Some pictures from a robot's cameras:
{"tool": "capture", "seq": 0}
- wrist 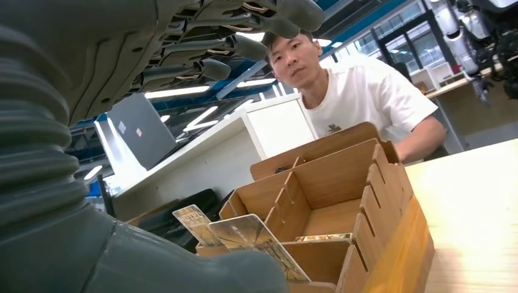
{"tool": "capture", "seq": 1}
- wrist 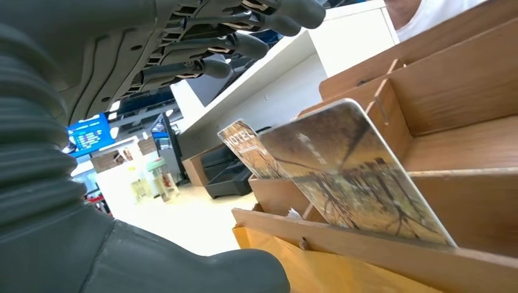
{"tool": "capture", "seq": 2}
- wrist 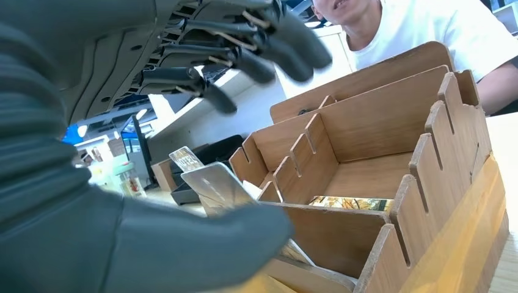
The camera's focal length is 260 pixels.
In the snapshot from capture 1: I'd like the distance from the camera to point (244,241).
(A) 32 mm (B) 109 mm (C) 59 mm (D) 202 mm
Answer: D
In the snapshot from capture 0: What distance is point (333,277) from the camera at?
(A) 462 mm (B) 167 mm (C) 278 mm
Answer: B
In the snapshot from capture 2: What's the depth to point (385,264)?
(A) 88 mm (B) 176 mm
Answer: A
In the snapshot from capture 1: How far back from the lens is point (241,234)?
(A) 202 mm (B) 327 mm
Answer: A
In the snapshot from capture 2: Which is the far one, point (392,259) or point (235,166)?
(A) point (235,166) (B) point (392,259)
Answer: A
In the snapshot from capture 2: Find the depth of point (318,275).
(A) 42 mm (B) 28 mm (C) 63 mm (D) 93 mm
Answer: D
